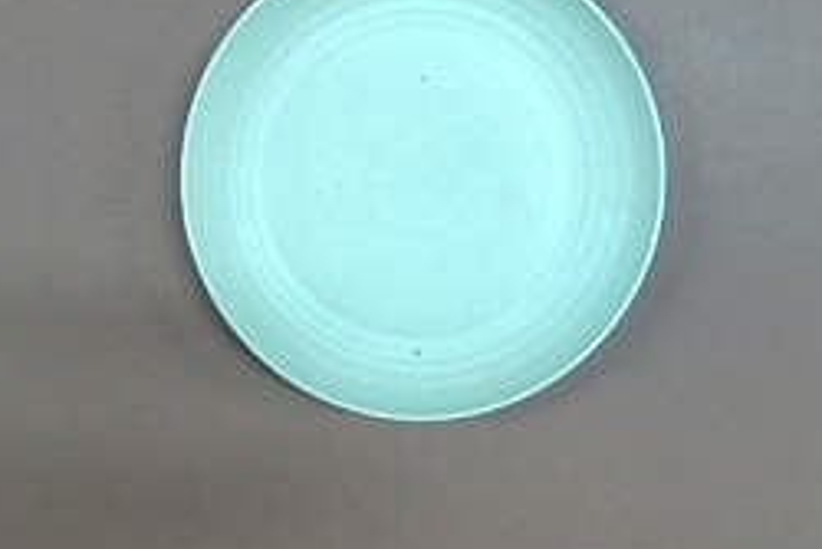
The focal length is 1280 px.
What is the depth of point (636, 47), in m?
0.61
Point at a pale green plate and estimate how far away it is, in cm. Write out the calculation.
Pixel: (419, 143)
Edges: (182, 177), (662, 177)
Apparent size = 662 - 182 = 480 px
Physical size ≈ 22.6 cm
Distance = focal length × physical size / apparent size = 1280 × 22.6 / 480 = 60.3 cm
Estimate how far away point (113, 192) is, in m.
0.61
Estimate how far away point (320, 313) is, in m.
0.62
